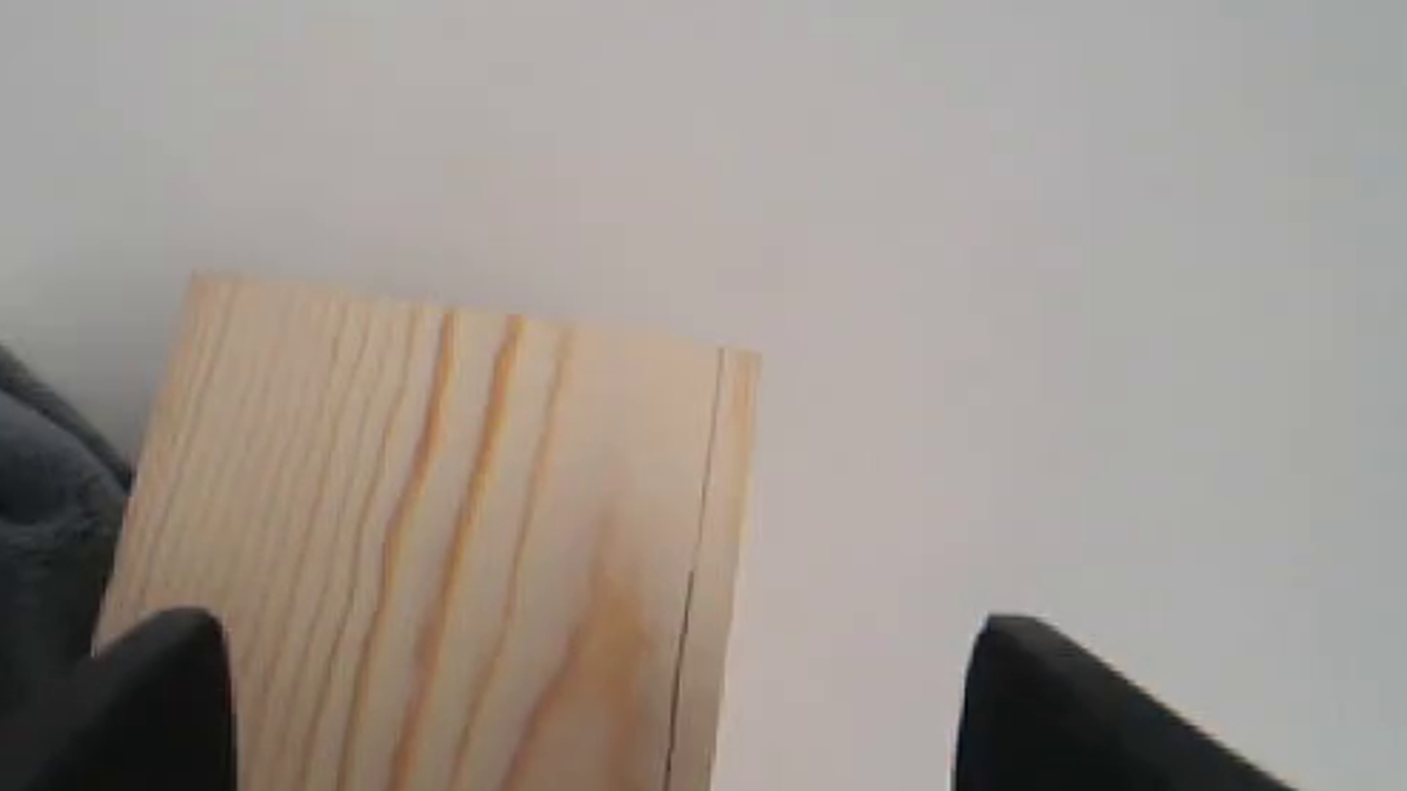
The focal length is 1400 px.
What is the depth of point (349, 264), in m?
0.276
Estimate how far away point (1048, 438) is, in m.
0.254
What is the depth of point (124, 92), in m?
0.291
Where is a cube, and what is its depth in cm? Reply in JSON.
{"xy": [440, 618], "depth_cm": 16.5}
